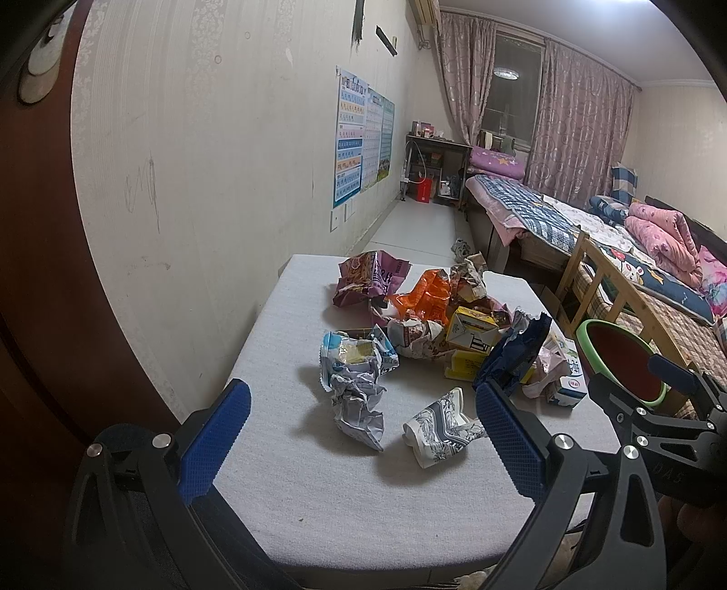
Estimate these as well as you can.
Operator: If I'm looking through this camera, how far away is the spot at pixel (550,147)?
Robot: 2.242 meters
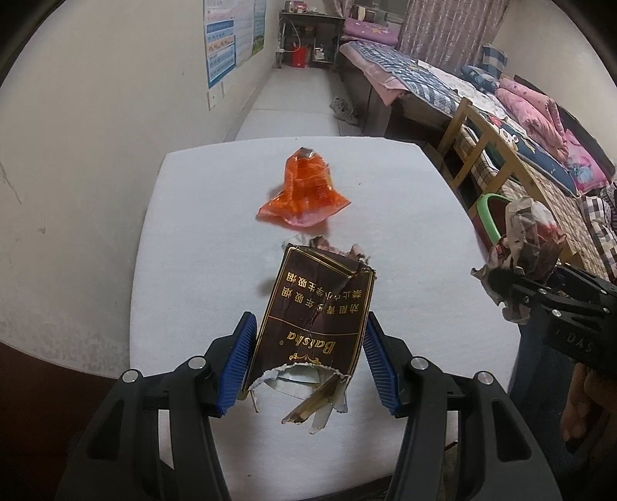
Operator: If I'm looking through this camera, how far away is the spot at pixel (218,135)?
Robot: 0.913 meters
